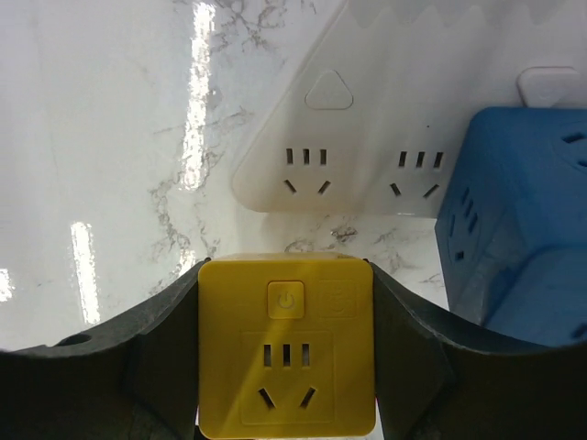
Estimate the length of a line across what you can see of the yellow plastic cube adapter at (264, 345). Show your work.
Actual size ≈ 5.7 cm
Opposite edges: (199, 347), (372, 343)
Size in pixels = √((372 - 199)² + (347 - 343)²) = 173 px
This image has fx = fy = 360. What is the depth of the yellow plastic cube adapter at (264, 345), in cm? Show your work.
Distance from the camera = focal length · actual size / size in pixels = 360 · 5.7 / 173 = 11.9 cm
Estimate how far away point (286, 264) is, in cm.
12.1
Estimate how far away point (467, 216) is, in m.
0.113
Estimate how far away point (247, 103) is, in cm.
16.2
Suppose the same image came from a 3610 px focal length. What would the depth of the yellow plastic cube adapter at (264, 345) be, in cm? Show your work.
Distance from the camera = focal length · actual size / size in pixels = 3610 · 5.7 / 173 = 118.9 cm
